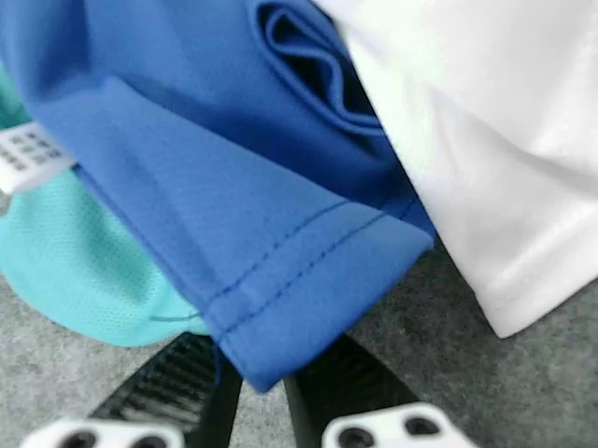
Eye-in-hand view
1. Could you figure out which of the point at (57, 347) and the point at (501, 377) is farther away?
point at (57, 347)
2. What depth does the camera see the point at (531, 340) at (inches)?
4.8
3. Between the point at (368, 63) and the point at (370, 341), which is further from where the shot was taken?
point at (370, 341)
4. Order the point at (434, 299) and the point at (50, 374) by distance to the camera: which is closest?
point at (434, 299)
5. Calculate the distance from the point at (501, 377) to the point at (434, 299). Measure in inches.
1.1
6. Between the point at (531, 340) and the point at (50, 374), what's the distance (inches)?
6.4
